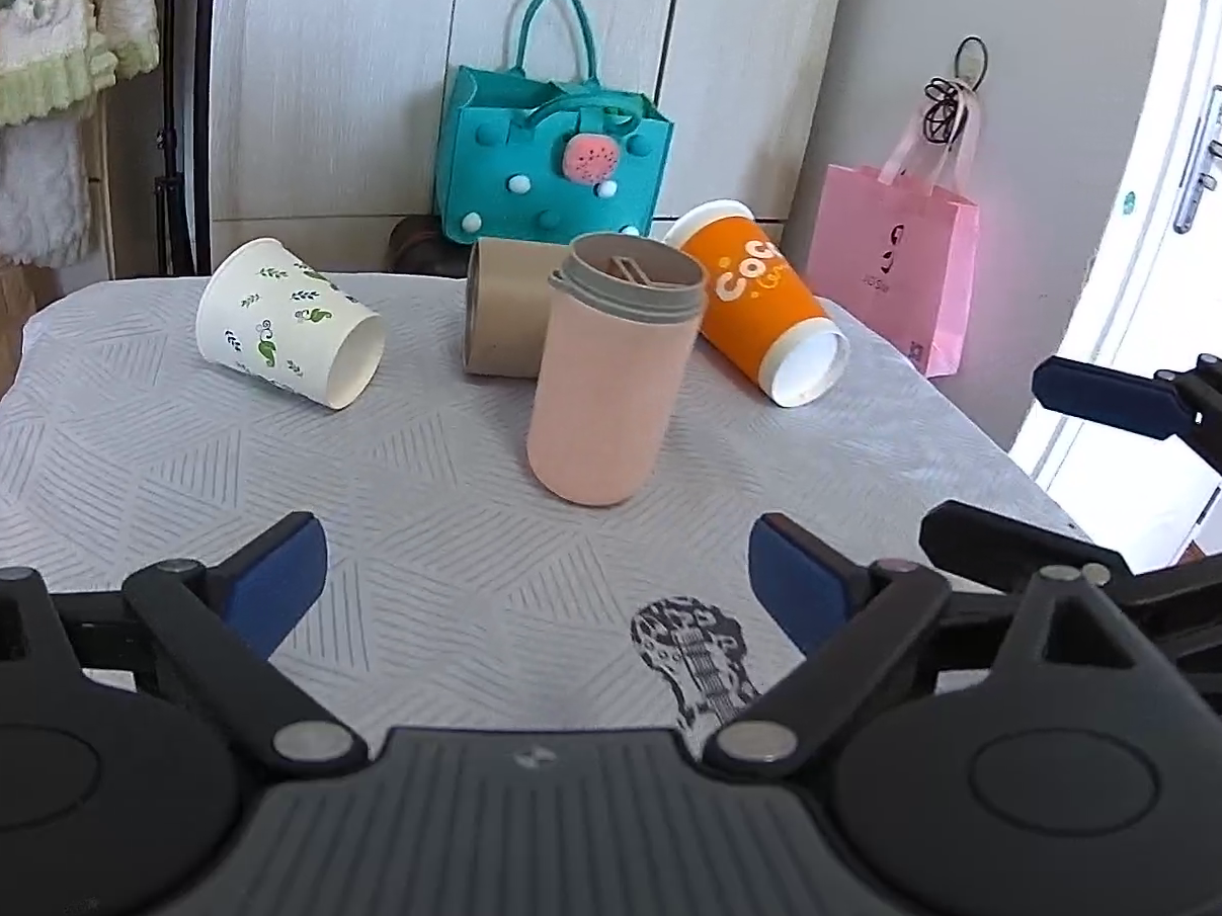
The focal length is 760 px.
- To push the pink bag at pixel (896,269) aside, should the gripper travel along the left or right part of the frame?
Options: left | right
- right
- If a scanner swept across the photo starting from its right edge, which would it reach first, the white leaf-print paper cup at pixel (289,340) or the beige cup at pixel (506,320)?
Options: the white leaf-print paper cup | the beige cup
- the beige cup
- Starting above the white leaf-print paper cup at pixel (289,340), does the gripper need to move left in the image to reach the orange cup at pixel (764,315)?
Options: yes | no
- no
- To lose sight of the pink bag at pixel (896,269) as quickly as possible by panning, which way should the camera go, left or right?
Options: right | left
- left
